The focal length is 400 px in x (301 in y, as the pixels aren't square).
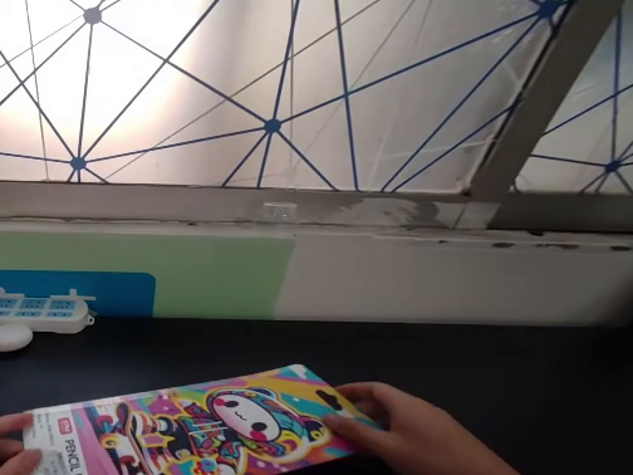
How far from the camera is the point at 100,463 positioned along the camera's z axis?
0.792ft

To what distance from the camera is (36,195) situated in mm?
471

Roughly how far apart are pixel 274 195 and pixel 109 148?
0.838 ft

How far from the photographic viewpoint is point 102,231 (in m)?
0.463

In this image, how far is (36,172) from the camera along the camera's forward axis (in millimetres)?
459

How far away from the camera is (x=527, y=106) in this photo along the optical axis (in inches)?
27.48

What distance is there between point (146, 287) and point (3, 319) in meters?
0.208

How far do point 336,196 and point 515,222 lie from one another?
278mm

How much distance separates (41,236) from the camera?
424mm

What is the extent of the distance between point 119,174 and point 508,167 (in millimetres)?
540

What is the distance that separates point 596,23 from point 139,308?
2.309 feet

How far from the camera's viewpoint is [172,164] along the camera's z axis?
0.544 m

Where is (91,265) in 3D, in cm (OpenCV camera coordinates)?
(-28.2, 4.5, 47.3)

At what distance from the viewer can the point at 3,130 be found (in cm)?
41.8

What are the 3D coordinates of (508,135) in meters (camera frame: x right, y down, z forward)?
(0.222, -0.175, 0.713)

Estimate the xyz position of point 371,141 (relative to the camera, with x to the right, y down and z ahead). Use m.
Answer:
(0.063, -0.172, 0.655)

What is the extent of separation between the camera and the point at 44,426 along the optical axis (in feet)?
0.817

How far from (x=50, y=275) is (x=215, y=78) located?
1.331ft
